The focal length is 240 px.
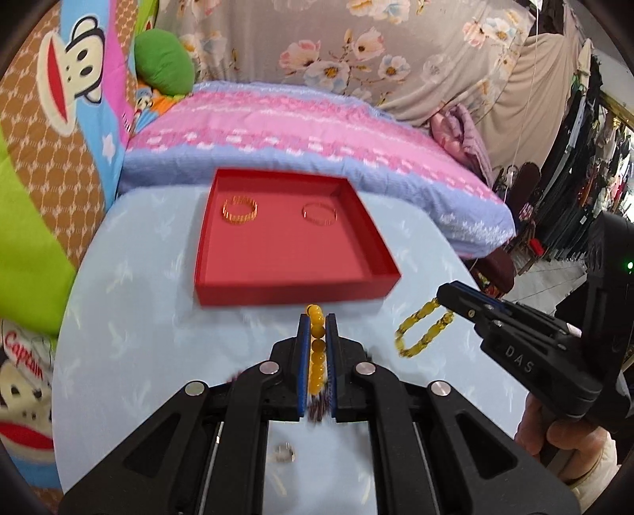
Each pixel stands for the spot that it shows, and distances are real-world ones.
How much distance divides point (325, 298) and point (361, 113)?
3.194 ft

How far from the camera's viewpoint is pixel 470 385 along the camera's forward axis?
252 mm

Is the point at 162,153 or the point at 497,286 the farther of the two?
the point at 497,286

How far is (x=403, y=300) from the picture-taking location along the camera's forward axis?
33.0 cm

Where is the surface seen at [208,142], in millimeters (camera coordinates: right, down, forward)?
(-234, -248, 447)

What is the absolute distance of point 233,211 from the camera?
37.0 cm

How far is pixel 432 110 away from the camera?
3.367 feet

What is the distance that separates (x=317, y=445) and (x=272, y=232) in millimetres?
289

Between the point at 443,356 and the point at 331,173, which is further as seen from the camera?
the point at 331,173

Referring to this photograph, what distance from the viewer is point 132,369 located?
0.582 feet

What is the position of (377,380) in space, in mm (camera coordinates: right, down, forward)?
(18, 38, 66)

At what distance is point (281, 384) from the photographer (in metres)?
0.070

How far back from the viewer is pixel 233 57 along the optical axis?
77.7cm

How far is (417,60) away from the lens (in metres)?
0.855

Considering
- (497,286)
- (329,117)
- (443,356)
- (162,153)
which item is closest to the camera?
(443,356)

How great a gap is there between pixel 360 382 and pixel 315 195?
0.415 m

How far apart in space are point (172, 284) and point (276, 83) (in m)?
1.117
